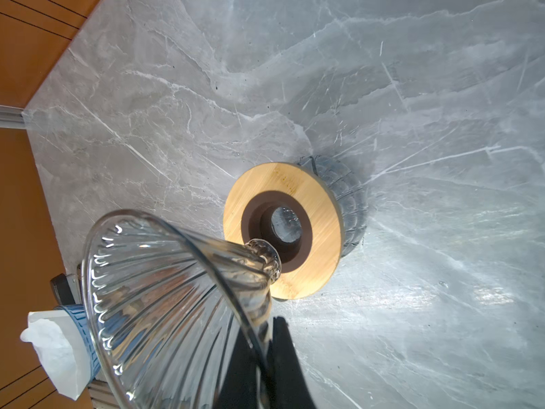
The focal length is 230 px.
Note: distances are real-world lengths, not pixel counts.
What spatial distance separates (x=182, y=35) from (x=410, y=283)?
41.4cm

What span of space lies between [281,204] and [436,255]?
0.545 feet

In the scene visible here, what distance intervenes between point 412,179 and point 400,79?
0.089m

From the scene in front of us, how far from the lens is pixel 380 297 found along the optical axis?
253mm

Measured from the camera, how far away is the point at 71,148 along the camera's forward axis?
1.666ft

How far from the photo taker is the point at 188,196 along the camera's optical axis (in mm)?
362

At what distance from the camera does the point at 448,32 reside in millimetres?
194

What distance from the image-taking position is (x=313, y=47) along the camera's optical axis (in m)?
0.245

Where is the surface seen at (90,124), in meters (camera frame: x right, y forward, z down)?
(-0.371, 0.459, -0.152)

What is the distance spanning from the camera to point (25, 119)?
23.51 inches

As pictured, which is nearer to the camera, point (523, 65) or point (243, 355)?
point (243, 355)

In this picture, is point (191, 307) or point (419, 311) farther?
point (419, 311)

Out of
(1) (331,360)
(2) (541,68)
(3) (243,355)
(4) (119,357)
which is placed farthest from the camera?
(1) (331,360)

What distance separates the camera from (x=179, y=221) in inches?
14.96

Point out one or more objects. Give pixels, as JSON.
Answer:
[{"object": "blue ribbed dripper", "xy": [83, 330]}, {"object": "clear ribbed glass dripper", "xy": [162, 290]}]

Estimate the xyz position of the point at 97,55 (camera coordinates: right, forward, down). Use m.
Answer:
(-0.328, 0.417, -0.262)

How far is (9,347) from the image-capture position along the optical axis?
21.46 inches

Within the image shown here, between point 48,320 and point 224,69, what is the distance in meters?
0.340
